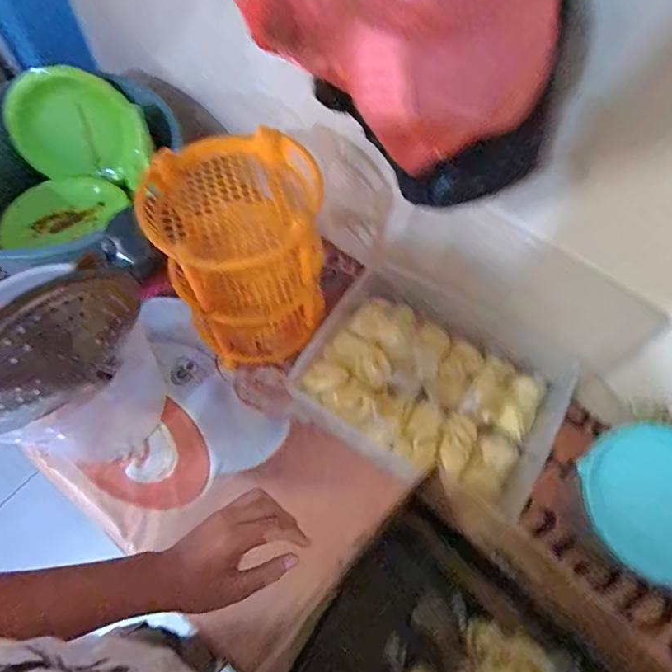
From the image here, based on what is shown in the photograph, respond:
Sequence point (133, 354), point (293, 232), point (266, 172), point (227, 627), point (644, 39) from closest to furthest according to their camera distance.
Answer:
point (644, 39)
point (293, 232)
point (266, 172)
point (227, 627)
point (133, 354)

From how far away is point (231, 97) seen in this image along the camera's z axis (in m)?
1.08

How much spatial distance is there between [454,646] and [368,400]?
1.080ft

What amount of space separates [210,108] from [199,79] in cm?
6.5

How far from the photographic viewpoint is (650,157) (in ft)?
1.58

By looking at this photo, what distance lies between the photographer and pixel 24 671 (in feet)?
0.85

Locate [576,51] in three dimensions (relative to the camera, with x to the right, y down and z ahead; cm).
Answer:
(21.2, -25.2, 41.7)

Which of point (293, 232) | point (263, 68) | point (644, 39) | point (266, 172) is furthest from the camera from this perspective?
point (263, 68)

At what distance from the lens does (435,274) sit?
2.426 feet

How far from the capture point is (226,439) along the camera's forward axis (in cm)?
78.9

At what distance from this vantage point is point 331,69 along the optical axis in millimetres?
415

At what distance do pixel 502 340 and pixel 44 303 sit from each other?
63.8 centimetres

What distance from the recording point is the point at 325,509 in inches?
28.53

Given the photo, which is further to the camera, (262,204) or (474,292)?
(474,292)

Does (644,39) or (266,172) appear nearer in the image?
(644,39)

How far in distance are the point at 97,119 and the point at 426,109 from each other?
81.5 cm

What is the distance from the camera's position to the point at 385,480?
726 millimetres

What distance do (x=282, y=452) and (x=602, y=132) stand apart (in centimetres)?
59.1

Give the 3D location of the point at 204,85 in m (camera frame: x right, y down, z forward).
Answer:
(-0.306, -0.584, 1.067)

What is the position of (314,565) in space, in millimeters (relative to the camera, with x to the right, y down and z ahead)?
(-33, 340, 705)

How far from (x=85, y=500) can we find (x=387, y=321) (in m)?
0.55

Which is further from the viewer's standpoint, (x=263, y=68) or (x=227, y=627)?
(x=263, y=68)

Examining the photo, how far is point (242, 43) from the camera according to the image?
0.99 metres
